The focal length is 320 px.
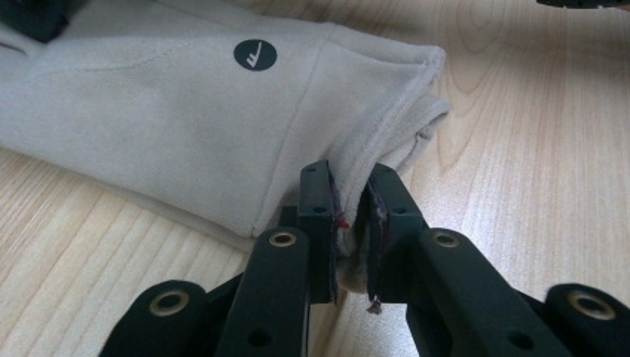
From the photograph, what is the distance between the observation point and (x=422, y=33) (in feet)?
0.565

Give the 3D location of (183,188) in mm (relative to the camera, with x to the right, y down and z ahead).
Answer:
(-42, 3, 103)

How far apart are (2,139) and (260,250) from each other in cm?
10.6

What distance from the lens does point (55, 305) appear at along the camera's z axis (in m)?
0.104

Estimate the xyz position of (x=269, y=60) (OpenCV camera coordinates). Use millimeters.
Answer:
(-17, -45, 122)

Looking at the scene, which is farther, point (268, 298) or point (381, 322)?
point (381, 322)

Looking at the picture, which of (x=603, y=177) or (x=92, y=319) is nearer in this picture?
(x=92, y=319)

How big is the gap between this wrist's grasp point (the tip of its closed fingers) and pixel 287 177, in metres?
0.022

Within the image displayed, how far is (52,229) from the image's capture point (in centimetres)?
11.6

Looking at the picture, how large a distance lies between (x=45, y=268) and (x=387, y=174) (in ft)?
0.392

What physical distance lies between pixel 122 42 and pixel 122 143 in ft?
0.148

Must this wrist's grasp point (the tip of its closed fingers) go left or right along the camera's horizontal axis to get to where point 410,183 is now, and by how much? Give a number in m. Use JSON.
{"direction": "right", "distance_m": 0.027}

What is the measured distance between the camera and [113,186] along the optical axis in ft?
0.350

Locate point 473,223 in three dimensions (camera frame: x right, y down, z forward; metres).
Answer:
(0.060, 0.017, 0.122)

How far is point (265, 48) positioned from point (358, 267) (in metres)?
0.088

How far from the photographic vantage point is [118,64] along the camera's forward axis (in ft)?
0.390

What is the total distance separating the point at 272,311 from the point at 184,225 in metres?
0.061

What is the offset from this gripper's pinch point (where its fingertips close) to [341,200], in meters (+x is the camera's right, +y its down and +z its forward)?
(-0.002, -0.001, -0.019)

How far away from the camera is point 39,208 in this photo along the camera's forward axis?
4.72 inches

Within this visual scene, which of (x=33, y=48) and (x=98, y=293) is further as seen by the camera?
(x=33, y=48)

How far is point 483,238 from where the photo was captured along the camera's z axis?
0.392ft

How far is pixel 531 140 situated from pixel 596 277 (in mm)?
59

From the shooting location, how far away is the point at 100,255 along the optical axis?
113 mm

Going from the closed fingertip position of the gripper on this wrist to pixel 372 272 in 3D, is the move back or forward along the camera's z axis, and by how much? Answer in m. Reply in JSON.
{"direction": "back", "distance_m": 0.030}

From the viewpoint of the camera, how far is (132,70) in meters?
0.117

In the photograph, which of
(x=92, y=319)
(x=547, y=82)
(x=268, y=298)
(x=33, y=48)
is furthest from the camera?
(x=547, y=82)

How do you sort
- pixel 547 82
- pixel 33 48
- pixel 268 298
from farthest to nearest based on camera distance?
pixel 547 82 > pixel 33 48 > pixel 268 298
